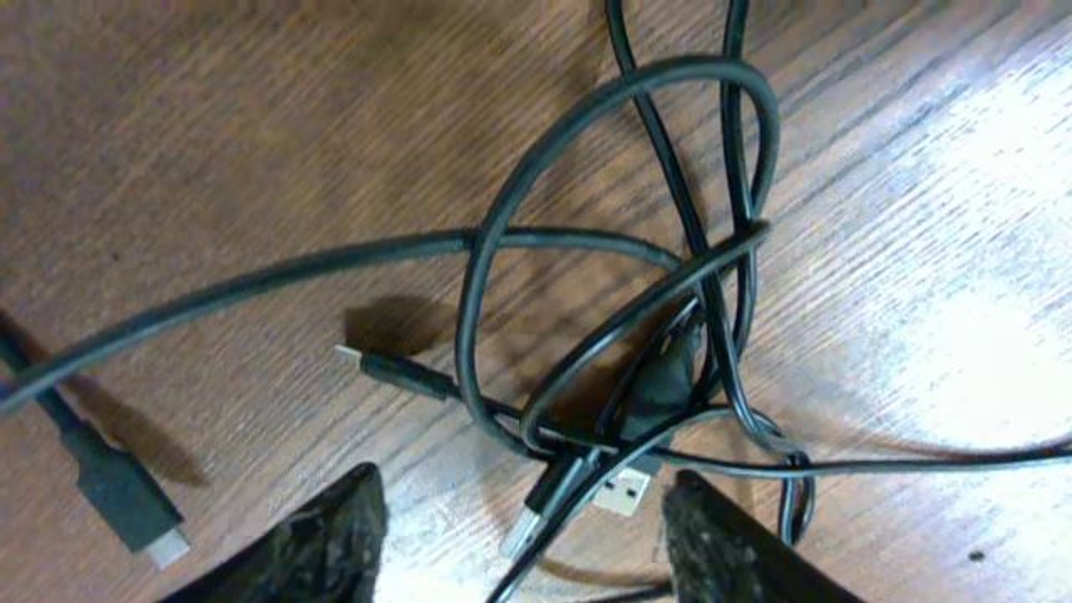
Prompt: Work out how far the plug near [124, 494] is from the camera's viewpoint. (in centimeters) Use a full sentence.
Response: Looking through the camera, the plug near [124, 494] is about 13.2 centimeters away.

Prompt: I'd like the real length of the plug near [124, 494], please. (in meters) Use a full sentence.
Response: Taking its longest dimension, the plug near [124, 494] measures about 0.045 meters.

